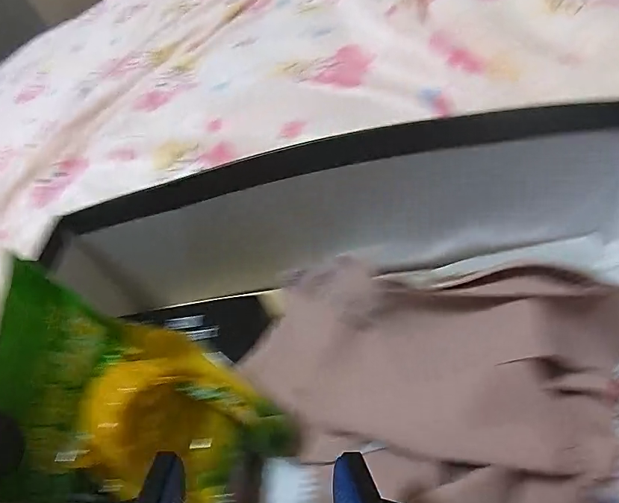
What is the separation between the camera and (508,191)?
7.65 inches

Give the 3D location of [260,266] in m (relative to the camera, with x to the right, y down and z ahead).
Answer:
(-0.025, 0.008, 0.238)

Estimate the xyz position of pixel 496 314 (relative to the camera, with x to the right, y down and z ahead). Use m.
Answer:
(0.061, 0.018, 0.140)

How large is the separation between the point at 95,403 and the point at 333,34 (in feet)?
1.420

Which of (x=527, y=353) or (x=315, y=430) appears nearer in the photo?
(x=527, y=353)

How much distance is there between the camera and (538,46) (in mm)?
313

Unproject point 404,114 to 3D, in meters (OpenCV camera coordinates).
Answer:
(0.071, -0.104, 0.330)

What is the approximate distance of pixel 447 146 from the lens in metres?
0.183

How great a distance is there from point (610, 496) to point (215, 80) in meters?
0.488

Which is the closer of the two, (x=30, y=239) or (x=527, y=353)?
(x=527, y=353)

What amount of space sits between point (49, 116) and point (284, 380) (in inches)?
25.24

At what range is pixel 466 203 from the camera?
0.662 ft

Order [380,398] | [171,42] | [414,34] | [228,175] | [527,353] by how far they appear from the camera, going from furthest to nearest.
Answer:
1. [171,42]
2. [414,34]
3. [228,175]
4. [380,398]
5. [527,353]

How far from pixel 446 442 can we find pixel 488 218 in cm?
11.4

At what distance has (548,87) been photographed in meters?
0.281

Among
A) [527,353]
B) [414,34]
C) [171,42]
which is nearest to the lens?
[527,353]

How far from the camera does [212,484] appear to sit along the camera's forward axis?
14.9 centimetres

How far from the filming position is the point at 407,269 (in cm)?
22.8

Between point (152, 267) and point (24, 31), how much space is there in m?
2.560

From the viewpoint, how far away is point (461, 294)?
0.472 ft

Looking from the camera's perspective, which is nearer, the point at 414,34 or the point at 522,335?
the point at 522,335

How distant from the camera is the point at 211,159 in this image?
1.211 feet

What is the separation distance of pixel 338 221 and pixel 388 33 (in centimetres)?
28.5
